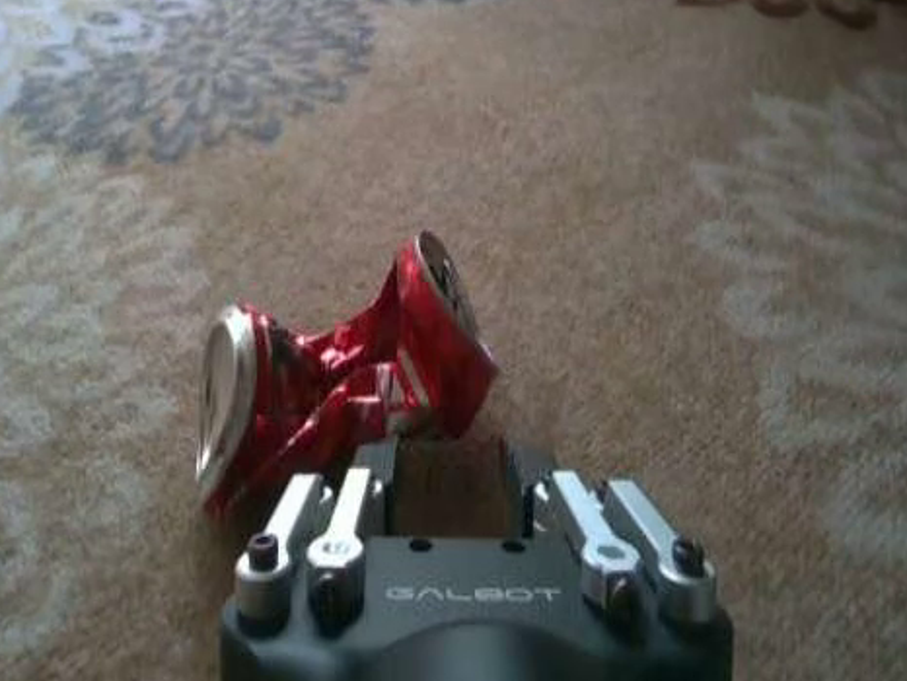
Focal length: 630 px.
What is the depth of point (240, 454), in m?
0.214
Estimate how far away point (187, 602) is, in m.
0.208
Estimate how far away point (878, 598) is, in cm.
20.0
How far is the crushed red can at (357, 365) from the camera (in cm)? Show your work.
Physical size ≈ 10.4 cm
Opposite edges: (199, 426), (473, 321)
Apparent size = sqrt((473 - 199)^2 + (426 - 321)^2) = 293 px
Distance = focal length * physical size / apparent size = 630 * 10.4 / 293 = 22.4 cm
